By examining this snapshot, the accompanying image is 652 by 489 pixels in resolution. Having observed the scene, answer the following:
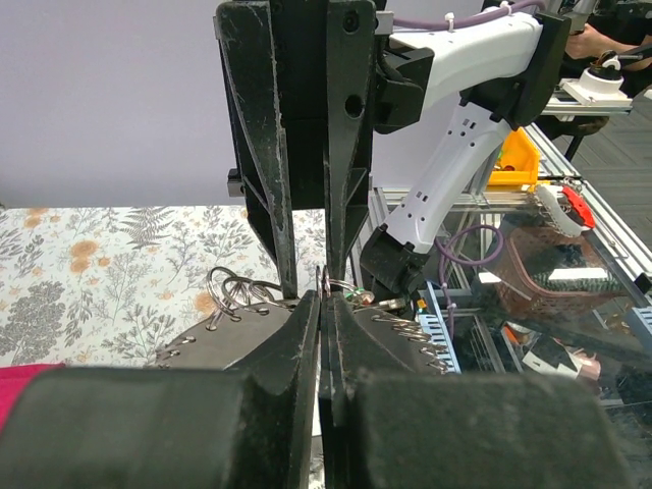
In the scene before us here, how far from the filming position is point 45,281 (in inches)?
25.47

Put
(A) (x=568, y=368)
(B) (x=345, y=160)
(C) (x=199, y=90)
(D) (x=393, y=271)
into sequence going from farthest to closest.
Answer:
(C) (x=199, y=90)
(A) (x=568, y=368)
(D) (x=393, y=271)
(B) (x=345, y=160)

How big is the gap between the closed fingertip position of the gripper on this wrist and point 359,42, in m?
0.10

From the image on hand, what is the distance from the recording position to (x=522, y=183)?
889 millimetres

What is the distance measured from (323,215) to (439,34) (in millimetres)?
484

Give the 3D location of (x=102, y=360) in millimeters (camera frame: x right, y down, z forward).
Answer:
(-320, 156, 554)

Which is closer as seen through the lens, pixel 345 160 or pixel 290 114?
pixel 345 160

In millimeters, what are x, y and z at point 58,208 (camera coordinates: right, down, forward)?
(-538, -83, 780)

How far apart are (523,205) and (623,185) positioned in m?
2.17

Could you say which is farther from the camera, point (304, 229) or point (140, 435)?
point (304, 229)

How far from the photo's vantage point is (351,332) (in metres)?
0.10

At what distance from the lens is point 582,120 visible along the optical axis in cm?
144.2

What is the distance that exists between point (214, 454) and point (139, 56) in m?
0.77

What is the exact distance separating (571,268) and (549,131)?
874mm

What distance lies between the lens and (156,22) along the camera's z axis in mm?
617

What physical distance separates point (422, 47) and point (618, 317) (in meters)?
0.60

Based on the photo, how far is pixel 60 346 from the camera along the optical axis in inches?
22.26

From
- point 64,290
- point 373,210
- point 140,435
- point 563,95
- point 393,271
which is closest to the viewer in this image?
point 140,435

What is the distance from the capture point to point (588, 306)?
0.67m

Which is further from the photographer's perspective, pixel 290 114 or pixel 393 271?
pixel 393 271

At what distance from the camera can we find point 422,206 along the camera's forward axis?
52.1 centimetres

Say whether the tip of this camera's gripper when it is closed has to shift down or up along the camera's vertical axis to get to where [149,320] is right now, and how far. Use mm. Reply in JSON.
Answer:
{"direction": "down", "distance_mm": 90}

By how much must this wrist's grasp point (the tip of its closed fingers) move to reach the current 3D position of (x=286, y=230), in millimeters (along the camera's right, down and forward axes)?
(-13, -26, 10)

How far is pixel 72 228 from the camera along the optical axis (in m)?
0.74

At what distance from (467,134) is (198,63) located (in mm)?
464

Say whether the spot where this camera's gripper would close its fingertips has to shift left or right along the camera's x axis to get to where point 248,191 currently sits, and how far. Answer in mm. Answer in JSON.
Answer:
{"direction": "left", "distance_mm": 37}

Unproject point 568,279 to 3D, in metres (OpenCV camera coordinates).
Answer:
(0.437, 0.054, 0.714)
